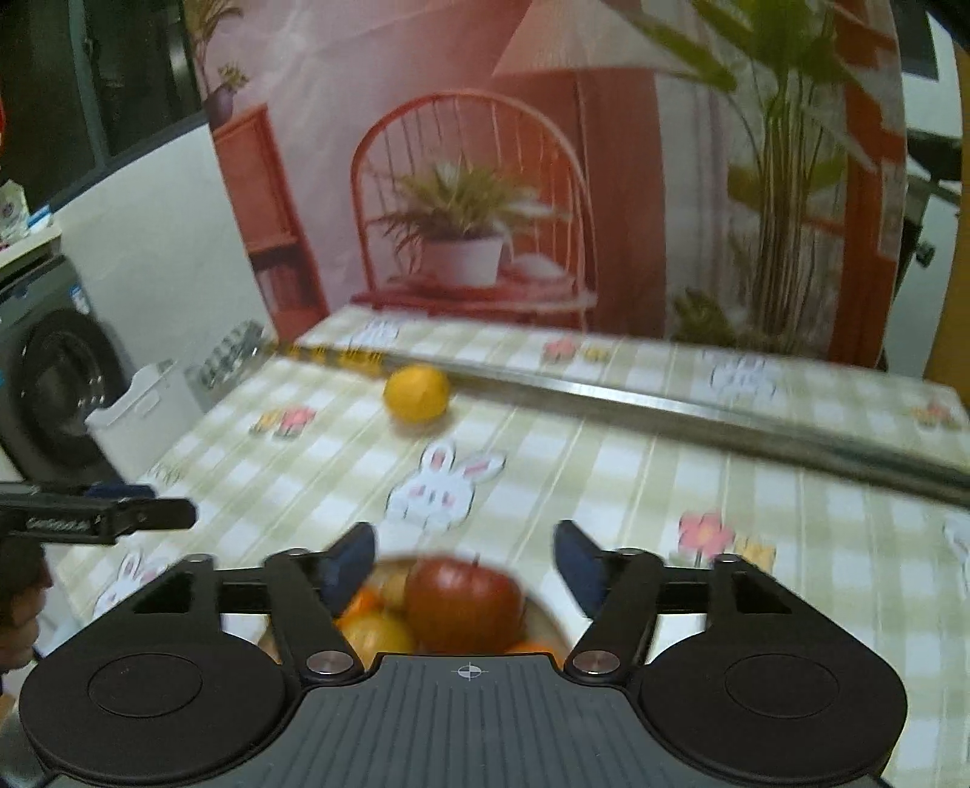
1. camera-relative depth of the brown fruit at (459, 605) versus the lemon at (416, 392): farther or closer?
closer
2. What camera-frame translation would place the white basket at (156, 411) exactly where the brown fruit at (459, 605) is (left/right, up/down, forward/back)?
0.86 m to the right, 0.13 m down, 0.85 m back
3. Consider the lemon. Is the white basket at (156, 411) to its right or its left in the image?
left
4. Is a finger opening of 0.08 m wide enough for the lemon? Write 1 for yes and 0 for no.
1
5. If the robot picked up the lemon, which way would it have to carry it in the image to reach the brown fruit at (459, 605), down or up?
down
